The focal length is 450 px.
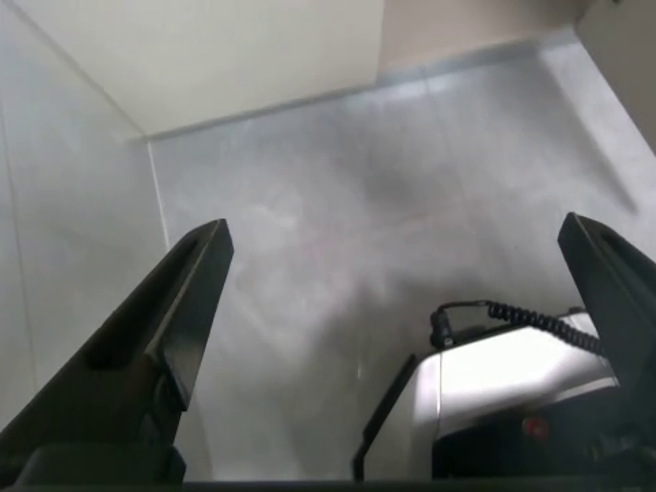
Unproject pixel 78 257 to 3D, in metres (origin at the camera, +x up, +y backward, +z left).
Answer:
(-0.014, -0.552, 0.295)

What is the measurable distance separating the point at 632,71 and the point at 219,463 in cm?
93.5

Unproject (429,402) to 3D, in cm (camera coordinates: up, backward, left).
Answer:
(-19.1, -53.1, -12.4)

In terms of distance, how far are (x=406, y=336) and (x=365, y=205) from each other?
254 millimetres

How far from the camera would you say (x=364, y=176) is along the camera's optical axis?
0.85 m

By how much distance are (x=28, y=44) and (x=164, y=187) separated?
37.7cm

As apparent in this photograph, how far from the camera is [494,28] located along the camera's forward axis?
751mm

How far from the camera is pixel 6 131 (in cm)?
46.4

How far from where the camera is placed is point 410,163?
852mm

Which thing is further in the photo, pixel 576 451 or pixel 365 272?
pixel 365 272

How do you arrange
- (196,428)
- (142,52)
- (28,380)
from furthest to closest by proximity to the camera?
(196,428), (142,52), (28,380)

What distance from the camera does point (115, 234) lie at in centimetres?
65.9

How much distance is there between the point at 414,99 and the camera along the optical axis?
2.867ft

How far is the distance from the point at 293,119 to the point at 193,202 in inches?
9.79

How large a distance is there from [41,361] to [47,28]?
339 millimetres

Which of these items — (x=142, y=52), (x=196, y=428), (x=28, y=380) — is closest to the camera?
(x=28, y=380)

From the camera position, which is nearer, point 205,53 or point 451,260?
point 205,53

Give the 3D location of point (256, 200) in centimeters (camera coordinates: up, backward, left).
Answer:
(8.5, -85.3, 13.3)

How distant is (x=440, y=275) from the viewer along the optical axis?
0.80m

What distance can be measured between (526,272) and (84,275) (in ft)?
2.30

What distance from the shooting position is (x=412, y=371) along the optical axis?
0.54 m

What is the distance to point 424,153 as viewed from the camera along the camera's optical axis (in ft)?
2.80

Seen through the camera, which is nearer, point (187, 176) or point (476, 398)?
point (476, 398)
